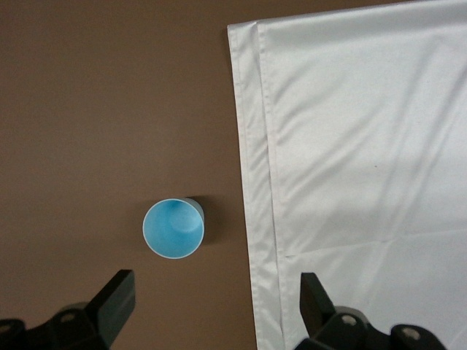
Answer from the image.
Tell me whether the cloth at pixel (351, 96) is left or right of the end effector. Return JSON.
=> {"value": "right"}
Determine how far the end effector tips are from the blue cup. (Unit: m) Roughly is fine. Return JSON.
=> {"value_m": 0.28}
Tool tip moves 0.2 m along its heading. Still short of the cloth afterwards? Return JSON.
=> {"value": true}
